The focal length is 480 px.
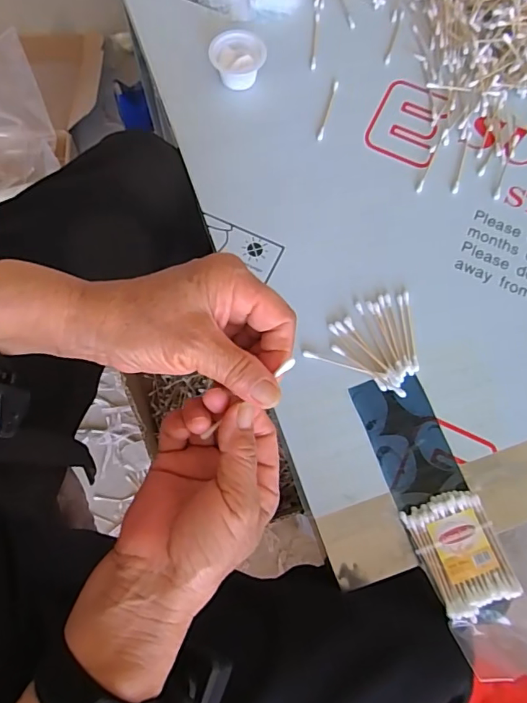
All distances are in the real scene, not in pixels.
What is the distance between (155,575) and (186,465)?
0.069m

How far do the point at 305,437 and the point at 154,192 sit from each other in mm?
249

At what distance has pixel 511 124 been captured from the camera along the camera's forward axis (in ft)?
1.577

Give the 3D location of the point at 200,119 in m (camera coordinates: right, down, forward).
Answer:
(-0.063, -0.233, 0.485)

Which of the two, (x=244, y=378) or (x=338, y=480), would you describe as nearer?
(x=244, y=378)

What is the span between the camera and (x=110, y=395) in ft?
2.775

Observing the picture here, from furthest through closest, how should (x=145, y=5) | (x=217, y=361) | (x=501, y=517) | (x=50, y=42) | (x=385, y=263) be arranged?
(x=50, y=42), (x=145, y=5), (x=385, y=263), (x=501, y=517), (x=217, y=361)

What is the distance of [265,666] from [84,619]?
13.9 centimetres

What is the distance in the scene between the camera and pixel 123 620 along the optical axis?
231mm

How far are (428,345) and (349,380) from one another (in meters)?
0.077

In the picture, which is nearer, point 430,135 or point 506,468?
point 506,468

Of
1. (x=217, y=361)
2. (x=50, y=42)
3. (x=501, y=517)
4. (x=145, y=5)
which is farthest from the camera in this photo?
(x=50, y=42)

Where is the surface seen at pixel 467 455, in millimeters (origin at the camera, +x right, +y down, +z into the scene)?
(166, 85, 391)

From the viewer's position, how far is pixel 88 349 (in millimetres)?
249

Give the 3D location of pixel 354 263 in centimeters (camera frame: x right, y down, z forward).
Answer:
(8.2, -8.0, 43.6)

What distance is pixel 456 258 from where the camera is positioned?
0.441 metres

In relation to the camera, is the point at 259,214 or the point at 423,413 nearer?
the point at 423,413

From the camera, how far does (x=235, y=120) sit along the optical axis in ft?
1.585

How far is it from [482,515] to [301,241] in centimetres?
27.4

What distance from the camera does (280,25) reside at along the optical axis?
50.8 cm

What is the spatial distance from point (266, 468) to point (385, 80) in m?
0.423

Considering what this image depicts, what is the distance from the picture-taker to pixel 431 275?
0.435 meters

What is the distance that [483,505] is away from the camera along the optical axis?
37.6 centimetres
